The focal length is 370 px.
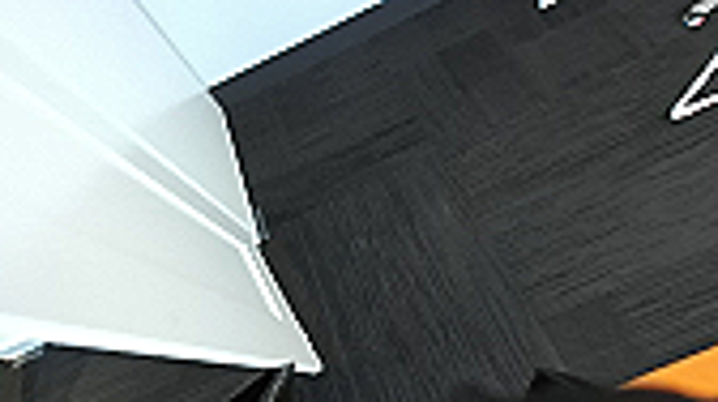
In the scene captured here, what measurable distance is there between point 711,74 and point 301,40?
3.656ft

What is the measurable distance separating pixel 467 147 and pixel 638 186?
385 mm

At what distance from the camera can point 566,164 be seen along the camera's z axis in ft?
2.939

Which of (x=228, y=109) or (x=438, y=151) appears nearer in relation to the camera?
(x=438, y=151)

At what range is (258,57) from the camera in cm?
123.1

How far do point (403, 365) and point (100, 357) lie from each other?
31.96 inches

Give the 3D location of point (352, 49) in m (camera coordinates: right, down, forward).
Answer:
(0.013, -0.510, 1.225)

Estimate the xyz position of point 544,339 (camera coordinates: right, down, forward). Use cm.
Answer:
(40.5, 28.0, 76.6)

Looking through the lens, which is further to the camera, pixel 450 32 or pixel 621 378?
pixel 450 32

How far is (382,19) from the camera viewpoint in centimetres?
124.0

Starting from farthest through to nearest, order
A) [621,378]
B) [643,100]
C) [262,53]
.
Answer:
[262,53]
[643,100]
[621,378]

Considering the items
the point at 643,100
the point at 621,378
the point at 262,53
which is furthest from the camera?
the point at 262,53

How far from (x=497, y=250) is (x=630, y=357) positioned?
313 millimetres

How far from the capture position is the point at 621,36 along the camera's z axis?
0.995 metres

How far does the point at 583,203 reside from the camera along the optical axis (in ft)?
2.789

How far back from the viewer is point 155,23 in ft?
3.390

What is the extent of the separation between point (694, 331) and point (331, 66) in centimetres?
112.6

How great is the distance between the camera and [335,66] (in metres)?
1.216

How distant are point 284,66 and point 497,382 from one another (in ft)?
3.674

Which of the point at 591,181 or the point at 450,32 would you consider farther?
the point at 450,32

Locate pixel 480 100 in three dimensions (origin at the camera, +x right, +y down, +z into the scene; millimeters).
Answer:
(363, -286, 1024)

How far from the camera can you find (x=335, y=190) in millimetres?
1032

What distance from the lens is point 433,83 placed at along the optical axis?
108.6 cm
